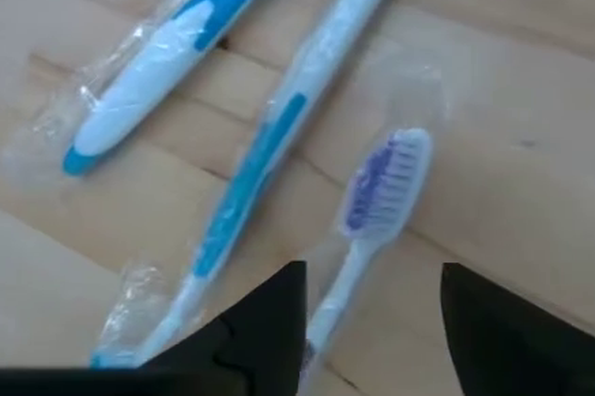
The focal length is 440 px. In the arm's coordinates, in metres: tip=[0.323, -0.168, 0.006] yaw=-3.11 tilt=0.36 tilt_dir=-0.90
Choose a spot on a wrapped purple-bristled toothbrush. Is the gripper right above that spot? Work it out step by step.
Wrapped purple-bristled toothbrush: pixel (365, 230)
Where the gripper would land: (382, 267)
Offset right in the image ≈ -0.004 m
Offset up in the image ≈ 0.010 m
Image right, in the arm's axes = (cos(yaw), sin(yaw)) = (cos(-3.11), sin(-3.11)) = (-1.000, -0.032)
Image up, in the arm's axes = (-sin(yaw), cos(yaw)) = (0.032, -1.000)
Move = offset right × image right + offset up × image up = -0.004 × (-1.000, -0.032) + 0.010 × (0.032, -1.000) = (0.004, -0.010) m
Goal = tip + move = (0.323, -0.168) + (0.004, -0.010) = (0.327, -0.178) m
Distance to move = √(0.004² + (-0.010)²) = 0.011 m
Lined up (within 0.02 m)? 0.011 < 0.02, so yes
